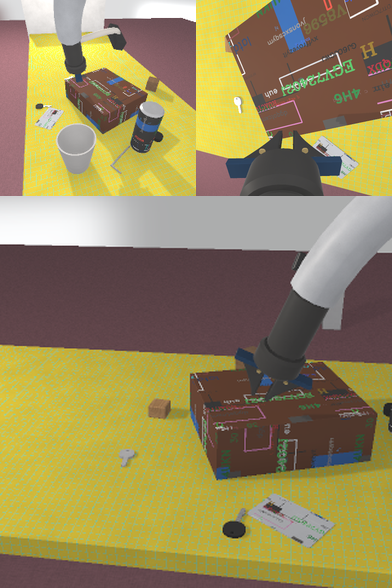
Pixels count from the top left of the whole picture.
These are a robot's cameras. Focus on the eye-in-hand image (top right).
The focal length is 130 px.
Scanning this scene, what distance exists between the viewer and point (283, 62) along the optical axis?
0.552 ft

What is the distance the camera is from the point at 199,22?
0.983 ft

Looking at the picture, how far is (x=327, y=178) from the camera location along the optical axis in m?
0.270

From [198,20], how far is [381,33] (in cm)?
37.2

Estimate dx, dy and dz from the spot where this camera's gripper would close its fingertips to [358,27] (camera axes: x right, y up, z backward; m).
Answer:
(0.074, 0.116, 0.025)

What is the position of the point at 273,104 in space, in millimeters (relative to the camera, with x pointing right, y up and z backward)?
(-31, -10, -189)

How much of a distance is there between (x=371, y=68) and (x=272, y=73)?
12.2 centimetres

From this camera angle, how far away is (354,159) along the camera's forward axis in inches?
9.39

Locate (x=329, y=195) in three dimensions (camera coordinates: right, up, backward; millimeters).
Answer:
(292, -816, -1058)

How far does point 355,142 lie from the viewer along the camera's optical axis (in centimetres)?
23.0

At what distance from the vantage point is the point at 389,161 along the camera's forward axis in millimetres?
216

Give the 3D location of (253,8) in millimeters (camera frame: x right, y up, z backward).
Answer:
(-76, 171, -243)

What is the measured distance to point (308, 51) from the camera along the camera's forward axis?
0.153 m

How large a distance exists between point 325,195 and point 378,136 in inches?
45.21

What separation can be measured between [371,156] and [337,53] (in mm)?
198

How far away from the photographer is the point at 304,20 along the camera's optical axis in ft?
0.481

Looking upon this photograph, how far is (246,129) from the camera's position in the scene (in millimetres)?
324

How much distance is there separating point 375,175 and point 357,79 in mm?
203

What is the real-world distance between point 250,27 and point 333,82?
134mm
